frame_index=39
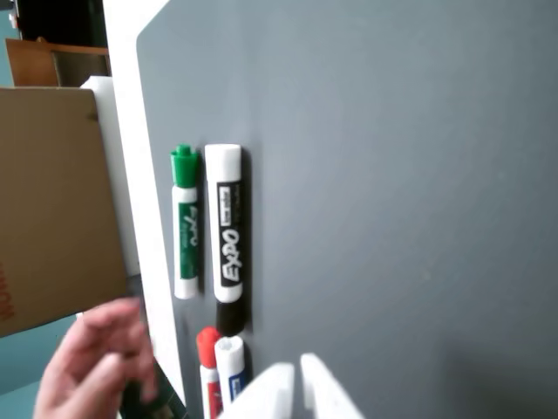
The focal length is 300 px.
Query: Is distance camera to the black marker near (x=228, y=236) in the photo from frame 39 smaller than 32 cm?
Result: yes
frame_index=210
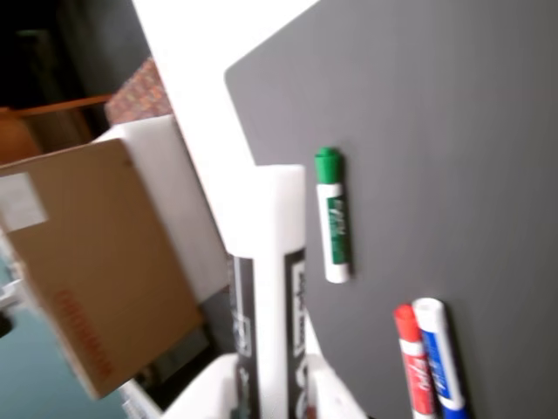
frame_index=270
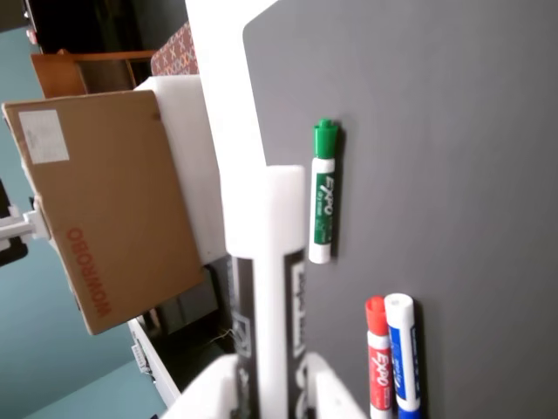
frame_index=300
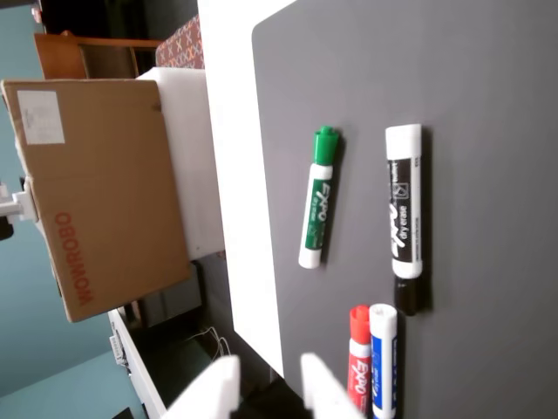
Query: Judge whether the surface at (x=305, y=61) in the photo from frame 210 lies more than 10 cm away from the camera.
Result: yes
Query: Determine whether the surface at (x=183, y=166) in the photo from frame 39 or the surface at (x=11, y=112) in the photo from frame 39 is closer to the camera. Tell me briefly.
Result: The surface at (x=183, y=166) in the photo from frame 39 is in front.
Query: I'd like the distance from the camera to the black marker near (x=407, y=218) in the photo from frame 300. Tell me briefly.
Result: Approximately 18.3 cm.
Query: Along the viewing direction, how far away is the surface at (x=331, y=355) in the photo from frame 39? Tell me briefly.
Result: The surface at (x=331, y=355) in the photo from frame 39 sits about 13.9 cm away.
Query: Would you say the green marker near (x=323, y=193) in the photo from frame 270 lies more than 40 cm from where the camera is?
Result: no
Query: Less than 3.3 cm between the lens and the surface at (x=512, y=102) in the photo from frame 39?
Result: no
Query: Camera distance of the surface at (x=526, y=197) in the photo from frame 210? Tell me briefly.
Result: Estimated at 16.8 cm.
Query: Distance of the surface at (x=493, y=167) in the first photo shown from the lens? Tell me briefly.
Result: It's 7.6 cm away.
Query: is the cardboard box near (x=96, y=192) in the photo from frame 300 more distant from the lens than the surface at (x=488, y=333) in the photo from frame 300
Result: yes
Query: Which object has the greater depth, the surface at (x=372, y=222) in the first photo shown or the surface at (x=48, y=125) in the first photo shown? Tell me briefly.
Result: The surface at (x=48, y=125) in the first photo shown, it's more distant.
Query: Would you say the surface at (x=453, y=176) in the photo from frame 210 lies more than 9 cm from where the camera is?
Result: yes
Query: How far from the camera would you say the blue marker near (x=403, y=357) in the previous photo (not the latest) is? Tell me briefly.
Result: 21.7 cm from the camera.
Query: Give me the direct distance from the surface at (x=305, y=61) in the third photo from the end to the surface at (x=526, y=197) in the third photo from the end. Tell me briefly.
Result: About 17.1 cm.
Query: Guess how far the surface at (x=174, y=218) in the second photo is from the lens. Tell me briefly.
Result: I'd say 65.1 cm.
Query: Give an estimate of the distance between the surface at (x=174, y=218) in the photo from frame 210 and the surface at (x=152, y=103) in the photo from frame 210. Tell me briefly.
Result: Somewhere around 32.2 cm.
